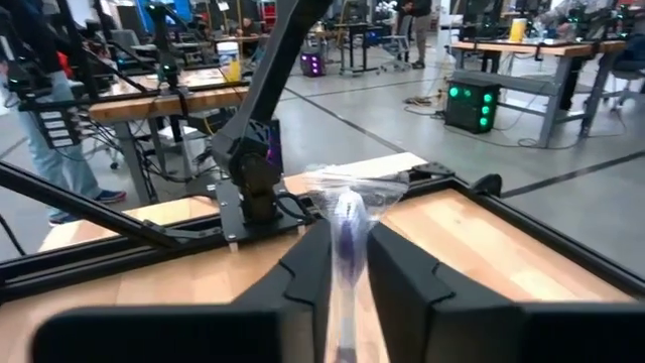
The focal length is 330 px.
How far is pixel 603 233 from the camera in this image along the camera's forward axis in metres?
1.830

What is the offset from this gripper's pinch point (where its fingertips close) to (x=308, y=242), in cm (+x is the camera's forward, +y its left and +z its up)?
(-2.4, 1.4, 0.2)

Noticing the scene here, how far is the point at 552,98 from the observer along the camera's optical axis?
2.743 m

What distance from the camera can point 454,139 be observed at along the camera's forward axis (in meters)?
3.238

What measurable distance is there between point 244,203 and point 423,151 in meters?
2.725

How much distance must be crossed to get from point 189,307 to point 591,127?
426.0cm

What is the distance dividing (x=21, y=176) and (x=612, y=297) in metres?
0.693

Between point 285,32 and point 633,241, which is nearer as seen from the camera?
point 285,32

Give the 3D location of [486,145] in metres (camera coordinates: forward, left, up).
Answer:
(3.039, -1.542, 0.312)

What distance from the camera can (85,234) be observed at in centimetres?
54.3

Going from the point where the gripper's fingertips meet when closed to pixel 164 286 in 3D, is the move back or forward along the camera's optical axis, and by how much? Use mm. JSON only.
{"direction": "forward", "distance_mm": 320}

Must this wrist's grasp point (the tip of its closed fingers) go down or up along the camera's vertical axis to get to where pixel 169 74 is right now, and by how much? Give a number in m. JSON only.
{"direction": "up", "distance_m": 0.546}

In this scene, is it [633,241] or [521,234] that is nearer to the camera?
[521,234]

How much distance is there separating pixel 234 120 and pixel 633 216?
2.513 metres

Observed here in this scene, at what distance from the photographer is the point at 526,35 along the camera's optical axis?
3.121m

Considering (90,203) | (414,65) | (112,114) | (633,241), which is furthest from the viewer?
(414,65)

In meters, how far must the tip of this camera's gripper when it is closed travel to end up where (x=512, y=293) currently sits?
0.369

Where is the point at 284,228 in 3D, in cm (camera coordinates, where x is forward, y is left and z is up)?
(50.2, 5.6, -7.5)

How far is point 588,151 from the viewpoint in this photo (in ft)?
9.162

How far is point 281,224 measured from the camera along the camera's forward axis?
507 mm

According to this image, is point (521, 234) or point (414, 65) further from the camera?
point (414, 65)

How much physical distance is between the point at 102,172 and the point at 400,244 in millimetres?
3330

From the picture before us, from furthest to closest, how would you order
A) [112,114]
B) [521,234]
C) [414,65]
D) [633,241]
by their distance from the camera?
1. [414,65]
2. [633,241]
3. [112,114]
4. [521,234]

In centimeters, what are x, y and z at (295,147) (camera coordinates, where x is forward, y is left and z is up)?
(319.2, 24.5, 30.6)

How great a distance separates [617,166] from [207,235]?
3.211 m

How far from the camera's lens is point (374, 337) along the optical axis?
1.129 feet

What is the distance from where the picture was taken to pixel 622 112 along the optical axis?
3566mm
